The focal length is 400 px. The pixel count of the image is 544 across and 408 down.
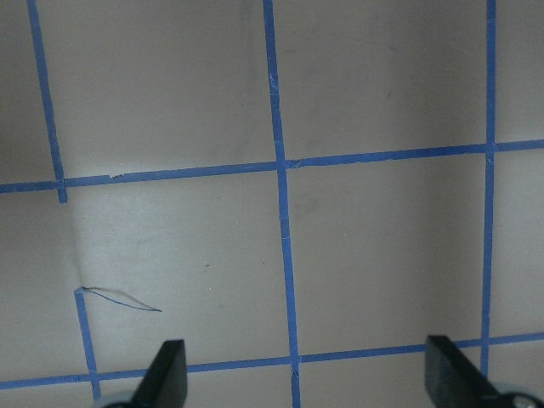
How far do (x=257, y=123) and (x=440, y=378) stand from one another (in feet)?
1.122

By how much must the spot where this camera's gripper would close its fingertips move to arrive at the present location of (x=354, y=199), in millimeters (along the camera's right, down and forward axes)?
(80, -63, 291)

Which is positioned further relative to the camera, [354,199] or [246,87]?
[354,199]

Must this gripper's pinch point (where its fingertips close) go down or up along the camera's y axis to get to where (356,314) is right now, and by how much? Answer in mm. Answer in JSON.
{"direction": "down", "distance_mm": 75}

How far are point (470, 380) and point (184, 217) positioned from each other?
0.372 m

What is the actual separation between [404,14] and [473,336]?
38.6 cm

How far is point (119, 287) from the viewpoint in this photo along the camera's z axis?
18.15 inches

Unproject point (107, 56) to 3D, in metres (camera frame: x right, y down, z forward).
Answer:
(-0.174, -0.155, 0.414)

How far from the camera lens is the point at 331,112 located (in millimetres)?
432

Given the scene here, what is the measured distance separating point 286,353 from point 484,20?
438 mm

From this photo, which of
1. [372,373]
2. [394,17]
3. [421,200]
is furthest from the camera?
[372,373]

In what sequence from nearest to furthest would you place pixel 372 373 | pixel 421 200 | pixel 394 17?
pixel 394 17 < pixel 421 200 < pixel 372 373

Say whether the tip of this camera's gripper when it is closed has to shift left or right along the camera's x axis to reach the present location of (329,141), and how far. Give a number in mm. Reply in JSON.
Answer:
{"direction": "right", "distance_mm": 50}

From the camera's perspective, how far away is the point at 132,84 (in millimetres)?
420

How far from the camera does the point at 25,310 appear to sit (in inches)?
18.18

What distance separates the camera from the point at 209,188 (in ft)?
1.454

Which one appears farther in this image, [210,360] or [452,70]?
[210,360]

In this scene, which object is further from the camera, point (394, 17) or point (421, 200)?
point (421, 200)

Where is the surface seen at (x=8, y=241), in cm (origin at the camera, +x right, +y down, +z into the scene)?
(-30.0, 4.3, 44.6)

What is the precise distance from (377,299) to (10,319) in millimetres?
436

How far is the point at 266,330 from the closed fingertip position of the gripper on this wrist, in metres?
0.332

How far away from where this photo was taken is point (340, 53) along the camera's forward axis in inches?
16.59

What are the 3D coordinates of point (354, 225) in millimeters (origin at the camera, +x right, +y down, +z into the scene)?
(93, 25, 457)

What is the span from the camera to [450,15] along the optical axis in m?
0.418

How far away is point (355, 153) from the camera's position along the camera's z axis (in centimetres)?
44.2

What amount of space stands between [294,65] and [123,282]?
0.312 metres

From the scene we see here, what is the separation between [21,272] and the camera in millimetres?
453
